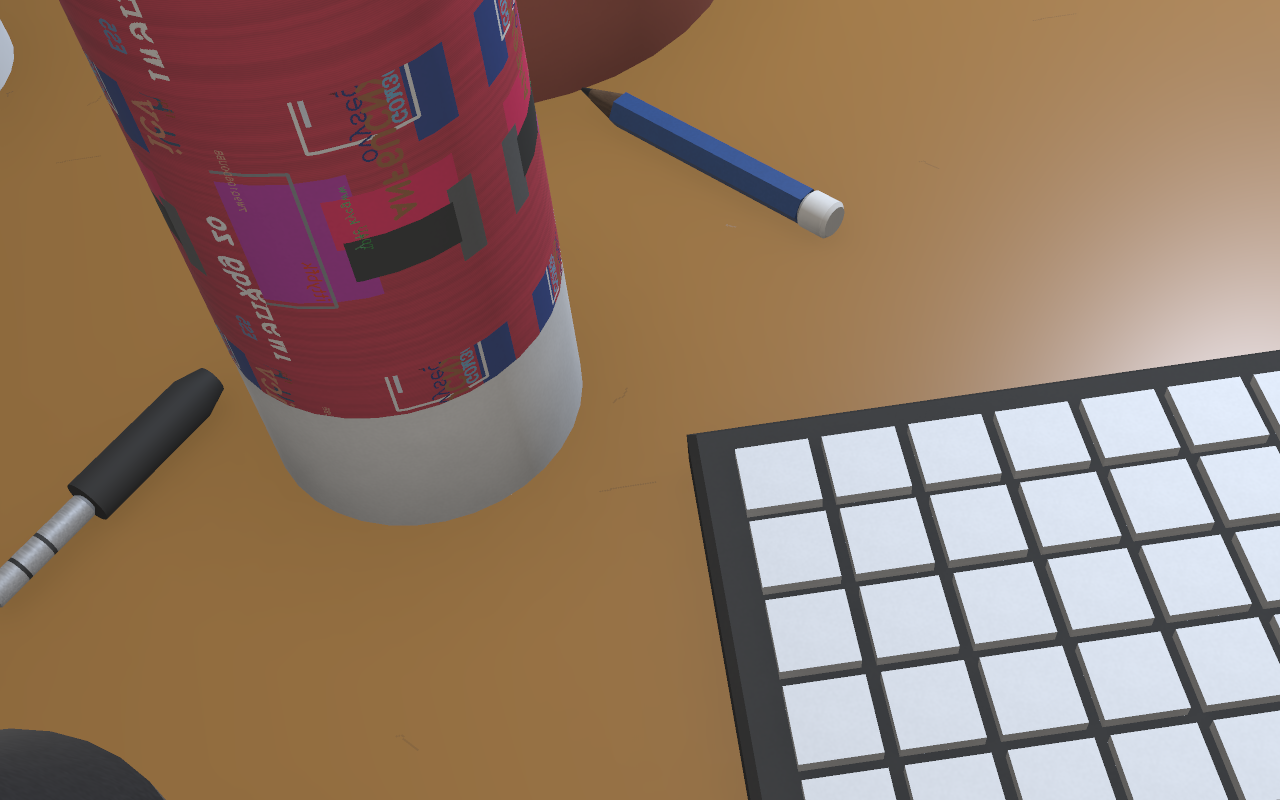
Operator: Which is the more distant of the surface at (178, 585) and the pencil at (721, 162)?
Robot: pencil at (721, 162)
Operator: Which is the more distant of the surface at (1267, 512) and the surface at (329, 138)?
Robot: surface at (1267, 512)
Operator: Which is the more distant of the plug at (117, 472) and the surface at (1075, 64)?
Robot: surface at (1075, 64)
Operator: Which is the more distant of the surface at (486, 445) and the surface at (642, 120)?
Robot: surface at (642, 120)
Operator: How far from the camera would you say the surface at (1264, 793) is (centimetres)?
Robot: 24.2
